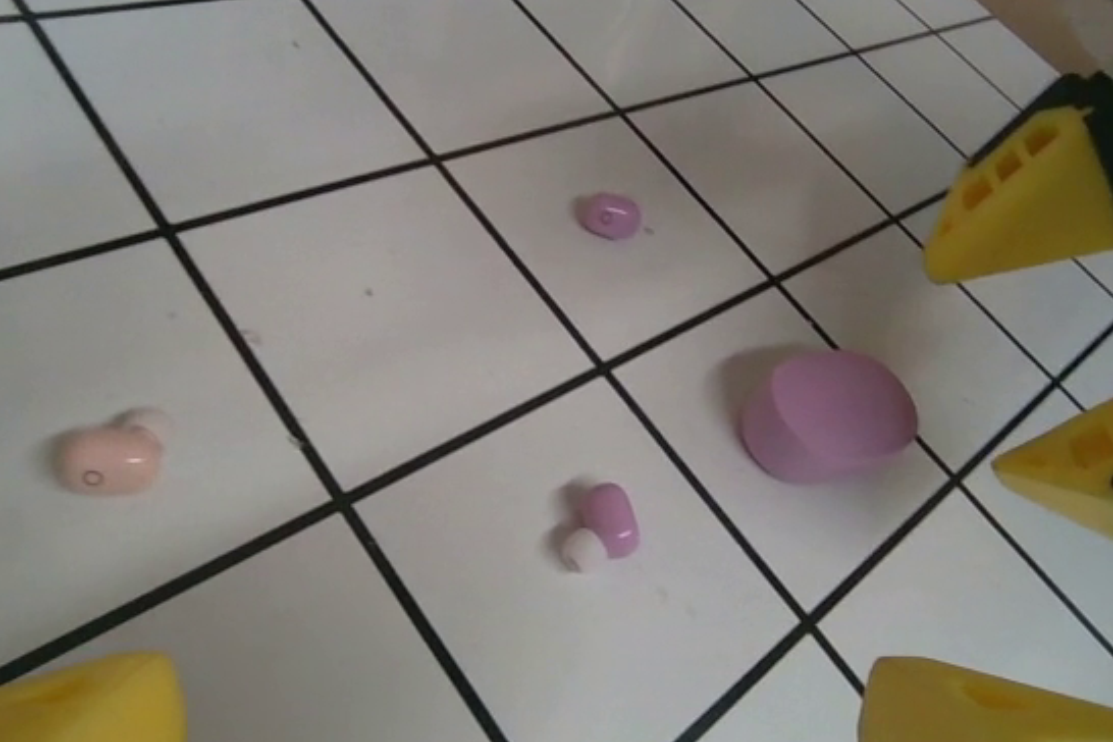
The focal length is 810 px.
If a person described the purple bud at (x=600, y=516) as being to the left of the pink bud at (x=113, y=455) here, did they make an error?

yes

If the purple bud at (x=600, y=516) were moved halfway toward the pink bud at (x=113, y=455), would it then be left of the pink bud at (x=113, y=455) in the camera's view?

no

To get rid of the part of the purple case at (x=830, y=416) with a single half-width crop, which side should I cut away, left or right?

right

